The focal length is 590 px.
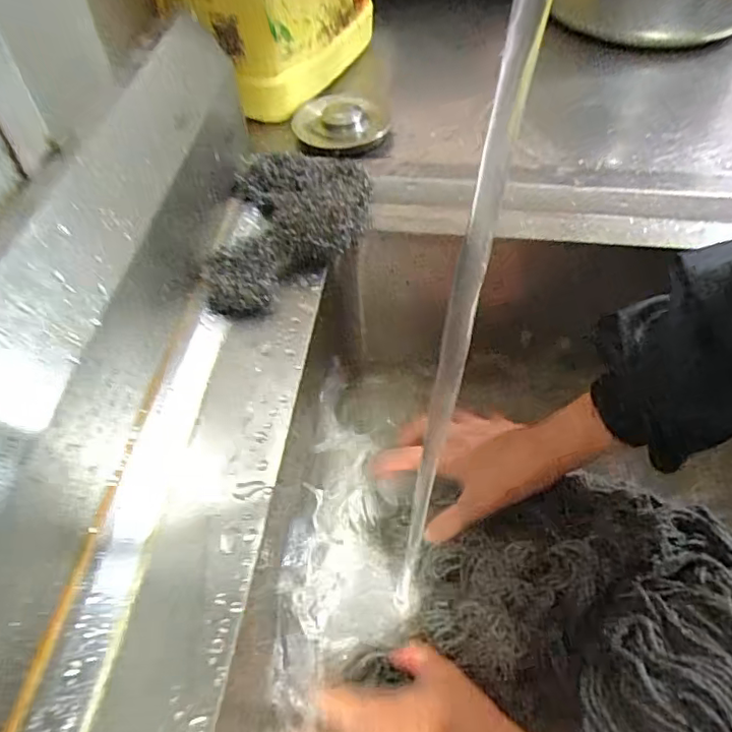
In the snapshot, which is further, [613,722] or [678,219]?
[678,219]

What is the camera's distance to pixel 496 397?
0.542 meters

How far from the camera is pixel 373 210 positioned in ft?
1.427

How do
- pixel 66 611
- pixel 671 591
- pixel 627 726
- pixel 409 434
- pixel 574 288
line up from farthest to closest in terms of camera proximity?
1. pixel 409 434
2. pixel 574 288
3. pixel 671 591
4. pixel 627 726
5. pixel 66 611

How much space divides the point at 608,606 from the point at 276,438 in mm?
252

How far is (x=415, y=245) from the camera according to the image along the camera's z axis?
443 millimetres

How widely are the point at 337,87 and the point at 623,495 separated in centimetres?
42.4

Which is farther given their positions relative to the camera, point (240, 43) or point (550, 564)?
point (240, 43)

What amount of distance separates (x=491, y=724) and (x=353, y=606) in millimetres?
164

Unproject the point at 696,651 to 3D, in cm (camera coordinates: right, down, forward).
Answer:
(19.1, 16.5, 34.0)

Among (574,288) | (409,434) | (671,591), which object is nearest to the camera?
(671,591)

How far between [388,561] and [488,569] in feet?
0.339

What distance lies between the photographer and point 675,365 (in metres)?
0.322

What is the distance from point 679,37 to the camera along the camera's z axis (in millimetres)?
538

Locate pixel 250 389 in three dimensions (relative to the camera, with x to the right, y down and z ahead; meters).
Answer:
(-0.069, 0.014, 0.352)

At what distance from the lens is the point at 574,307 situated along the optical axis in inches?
18.50

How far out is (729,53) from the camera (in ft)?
1.792

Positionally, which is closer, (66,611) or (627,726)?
(66,611)

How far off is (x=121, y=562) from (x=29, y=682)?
0.187 feet

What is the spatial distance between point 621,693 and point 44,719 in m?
0.301

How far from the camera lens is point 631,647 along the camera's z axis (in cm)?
35.9

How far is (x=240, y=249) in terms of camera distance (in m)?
0.394

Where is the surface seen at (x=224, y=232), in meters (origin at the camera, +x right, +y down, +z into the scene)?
(-0.103, -0.097, 0.425)
